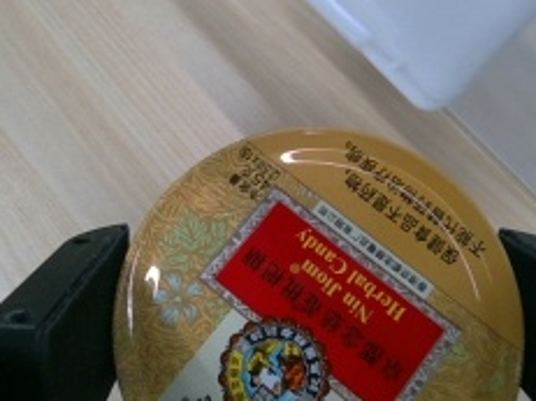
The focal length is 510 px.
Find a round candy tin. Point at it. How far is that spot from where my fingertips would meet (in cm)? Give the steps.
Where the fingertips would meet: pixel (298, 247), depth ≈ 11.2 cm
Round candy tin: pixel (319, 316), depth ≈ 7.9 cm
Forward = object depth - fingertip depth = 7.9 - 11.2 = -3.3 cm
Right of the fingertips ≈ 0.1 cm
Down from the fingertips ≈ 0.9 cm
Distance = sqrt(forward^2 + right^2 + down^2) = sqrt((-3.3)^2 + 0.1^2 + 0.9^2) = 3.4 cm
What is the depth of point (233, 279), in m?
0.080
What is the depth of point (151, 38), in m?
0.182
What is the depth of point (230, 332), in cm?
7.9
